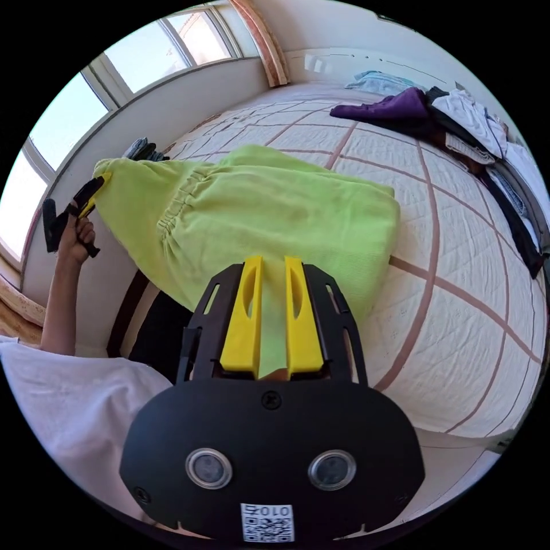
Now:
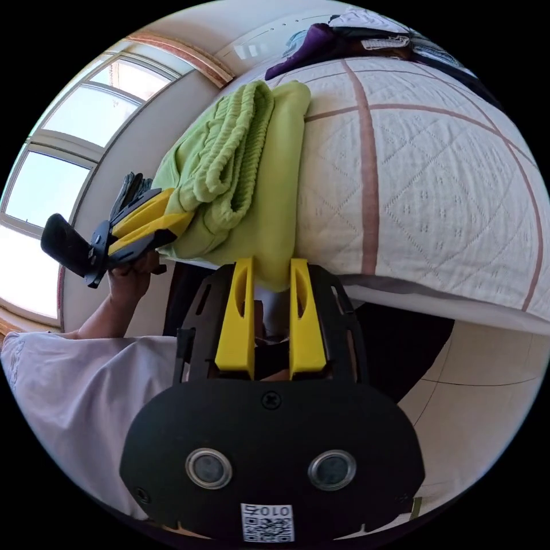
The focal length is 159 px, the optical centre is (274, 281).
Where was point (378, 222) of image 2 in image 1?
[385, 388]
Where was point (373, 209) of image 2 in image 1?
[386, 382]
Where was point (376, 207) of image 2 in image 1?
[389, 381]
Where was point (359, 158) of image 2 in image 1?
[401, 343]
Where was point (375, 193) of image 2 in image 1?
[394, 374]
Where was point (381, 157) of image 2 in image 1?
[414, 349]
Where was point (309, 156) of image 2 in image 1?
[369, 314]
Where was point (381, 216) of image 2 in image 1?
[388, 386]
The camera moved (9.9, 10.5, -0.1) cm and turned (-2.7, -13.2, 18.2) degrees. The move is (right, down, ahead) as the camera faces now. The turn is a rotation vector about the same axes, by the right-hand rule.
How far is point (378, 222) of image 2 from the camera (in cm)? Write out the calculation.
In image 1: (385, 388)
Lens distortion: too large to triangulate
Depth: about 9.5 cm
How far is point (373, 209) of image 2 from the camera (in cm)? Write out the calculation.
In image 1: (386, 382)
Lens distortion: too large to triangulate
Depth: about 9.4 cm
